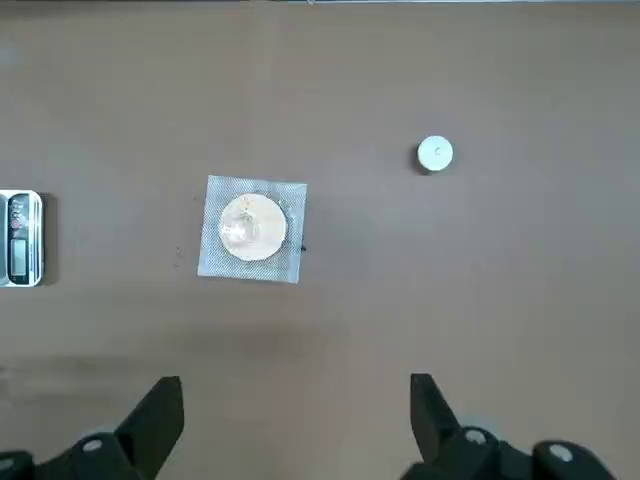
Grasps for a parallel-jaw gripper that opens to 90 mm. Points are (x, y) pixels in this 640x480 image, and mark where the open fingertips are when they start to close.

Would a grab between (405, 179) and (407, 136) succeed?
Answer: No

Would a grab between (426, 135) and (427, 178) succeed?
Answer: Yes

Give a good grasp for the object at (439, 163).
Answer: [[417, 138], [444, 175]]

